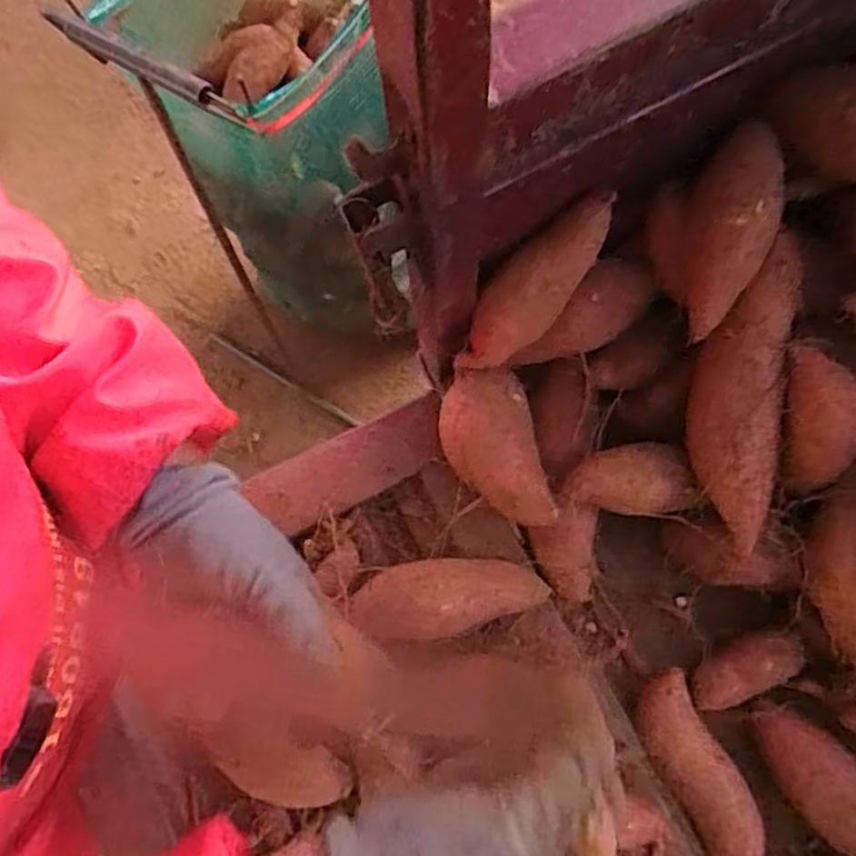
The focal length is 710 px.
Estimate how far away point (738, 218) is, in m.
0.42
